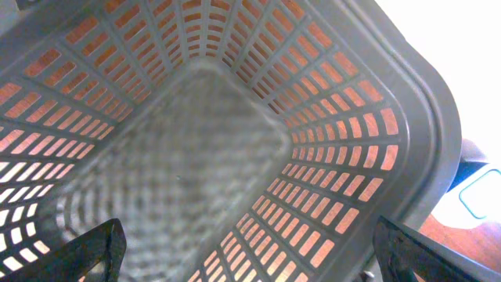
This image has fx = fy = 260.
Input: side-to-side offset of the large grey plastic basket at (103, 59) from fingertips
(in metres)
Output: Left: 0.137 metres.
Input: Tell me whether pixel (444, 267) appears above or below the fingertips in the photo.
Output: Below.
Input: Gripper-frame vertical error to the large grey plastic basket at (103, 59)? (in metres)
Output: Up: 0.038 metres.
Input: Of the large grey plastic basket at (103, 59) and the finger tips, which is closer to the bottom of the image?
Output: The finger tips.
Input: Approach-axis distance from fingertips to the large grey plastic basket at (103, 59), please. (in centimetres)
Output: ~17.3 centimetres.
